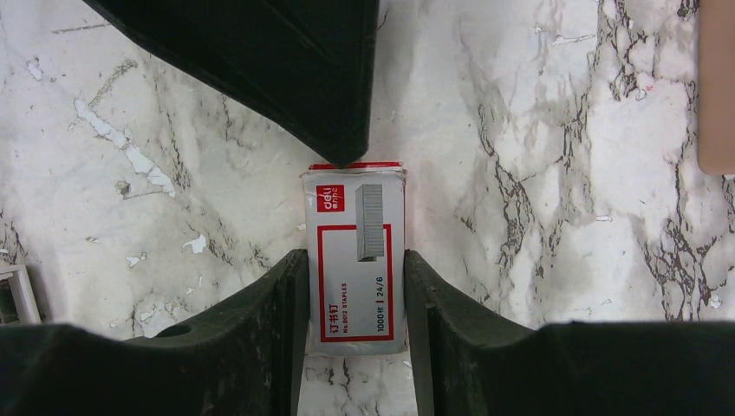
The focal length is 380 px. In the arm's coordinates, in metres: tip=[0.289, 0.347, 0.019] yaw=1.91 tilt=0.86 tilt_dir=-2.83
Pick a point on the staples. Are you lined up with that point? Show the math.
Staples: at (355, 261)
Where the gripper would land if lowered vertically: (356, 257)
Offset right in the picture ≈ 0.000 m
Offset up in the picture ≈ 0.000 m
Picture right, in the arm's axes = (cos(yaw), sin(yaw)) = (cos(1.91), sin(1.91)) = (-0.333, 0.943)
Picture up, in the arm's axes = (-sin(yaw), cos(yaw)) = (-0.943, -0.333)
Move = offset right × picture right + offset up × picture up = 0.000 × (-0.333, 0.943) + 0.000 × (-0.943, -0.333) = (0.000, 0.000) m
Target = tip + move = (0.289, 0.347) + (0.000, 0.000) = (0.289, 0.347) m
Distance to move = √(0.000² + 0.000²) = 0.000 m
Lined up (within 0.02 m)? 0.000 < 0.02, so yes
